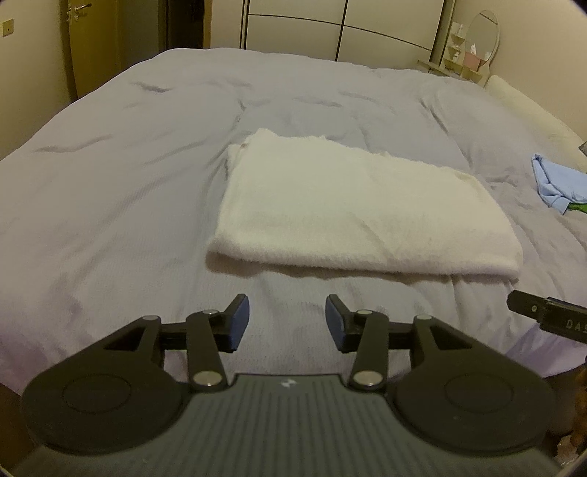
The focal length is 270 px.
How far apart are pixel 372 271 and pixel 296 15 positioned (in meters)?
2.007

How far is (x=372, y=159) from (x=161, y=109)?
1.473 ft

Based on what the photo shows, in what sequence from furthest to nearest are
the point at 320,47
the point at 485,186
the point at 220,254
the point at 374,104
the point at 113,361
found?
the point at 320,47 > the point at 374,104 > the point at 485,186 > the point at 220,254 > the point at 113,361

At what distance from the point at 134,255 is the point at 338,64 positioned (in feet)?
3.976

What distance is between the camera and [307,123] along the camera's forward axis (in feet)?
1.840

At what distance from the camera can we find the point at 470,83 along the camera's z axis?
1133 millimetres

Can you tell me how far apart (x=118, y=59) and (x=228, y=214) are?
1994mm

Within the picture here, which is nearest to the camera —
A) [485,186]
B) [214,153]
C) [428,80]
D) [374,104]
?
[214,153]

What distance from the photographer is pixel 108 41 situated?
1.077 meters

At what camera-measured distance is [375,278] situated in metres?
0.285

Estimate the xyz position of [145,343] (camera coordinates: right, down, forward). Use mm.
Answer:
(-48, 33, 73)

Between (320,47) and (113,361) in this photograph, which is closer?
(113,361)

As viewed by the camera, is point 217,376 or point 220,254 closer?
point 217,376

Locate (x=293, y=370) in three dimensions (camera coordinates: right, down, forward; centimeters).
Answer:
(-0.3, 11.0, 21.3)

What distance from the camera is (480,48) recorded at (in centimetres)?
125.4

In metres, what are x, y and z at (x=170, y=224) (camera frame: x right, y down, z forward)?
(-0.149, -0.018, 0.301)

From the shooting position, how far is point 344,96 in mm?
730

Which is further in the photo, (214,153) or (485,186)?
(485,186)

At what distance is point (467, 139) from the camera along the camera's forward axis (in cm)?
65.2

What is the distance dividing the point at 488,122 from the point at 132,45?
2.725 m

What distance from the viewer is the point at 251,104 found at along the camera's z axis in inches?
22.63

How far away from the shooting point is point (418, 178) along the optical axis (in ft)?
1.338

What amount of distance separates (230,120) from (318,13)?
170.5 centimetres
